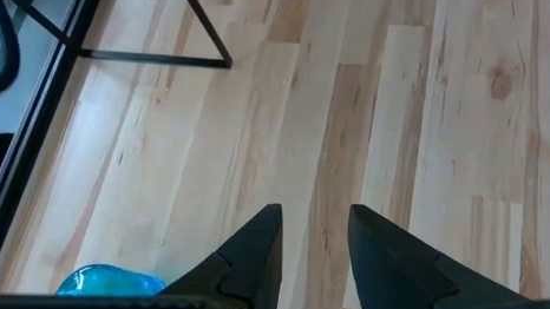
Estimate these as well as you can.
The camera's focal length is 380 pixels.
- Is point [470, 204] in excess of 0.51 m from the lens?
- Nope
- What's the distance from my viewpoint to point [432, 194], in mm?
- About 328 mm
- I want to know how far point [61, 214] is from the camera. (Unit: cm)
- About 40.8 cm
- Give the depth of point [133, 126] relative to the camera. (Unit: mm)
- About 422 mm
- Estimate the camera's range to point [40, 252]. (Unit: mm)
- About 400 mm
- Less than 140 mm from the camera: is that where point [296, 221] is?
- Nope
